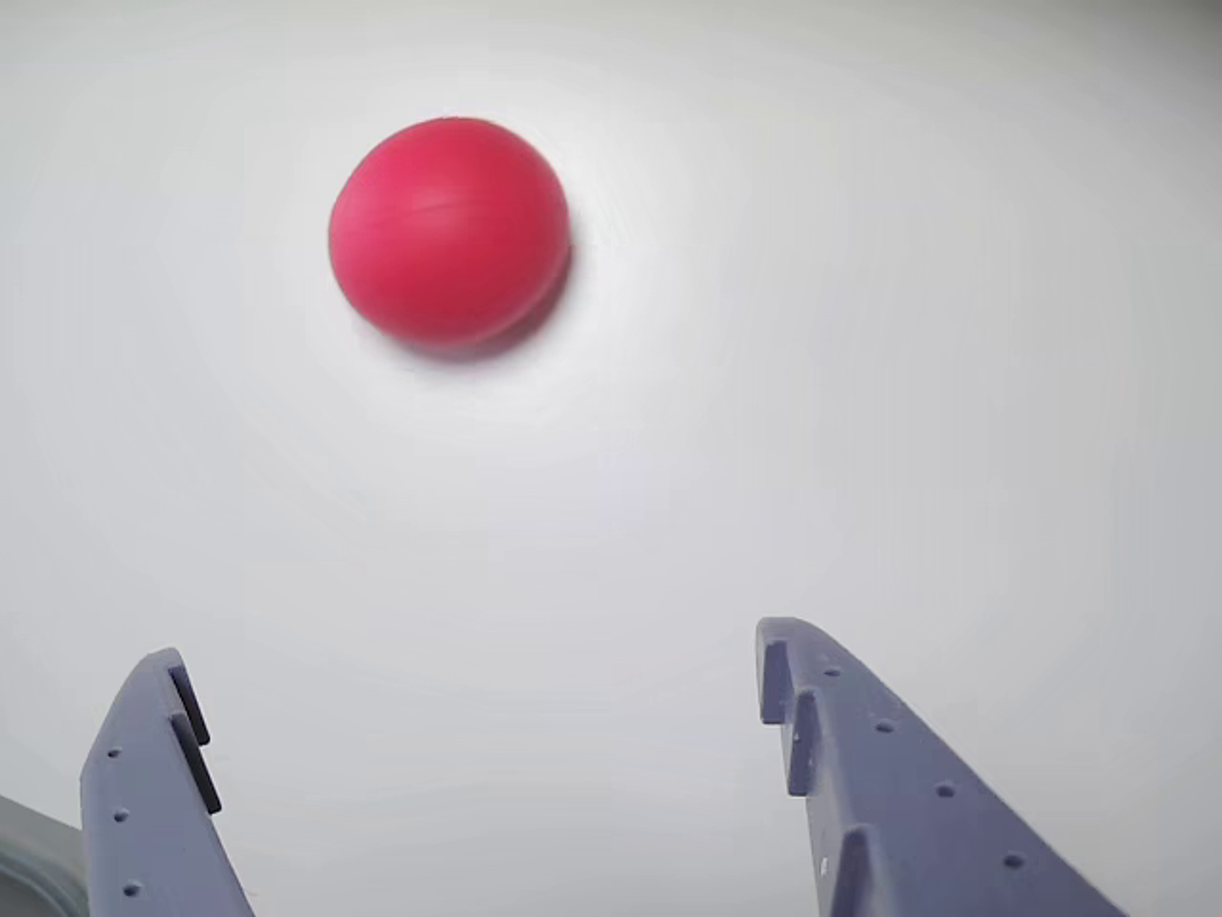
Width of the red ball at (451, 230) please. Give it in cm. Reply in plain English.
A gripper closing on the red ball at (451, 230) needs an opening of about 5.8 cm.

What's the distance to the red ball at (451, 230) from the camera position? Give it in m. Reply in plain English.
The red ball at (451, 230) appears at a camera distance of 0.224 m.

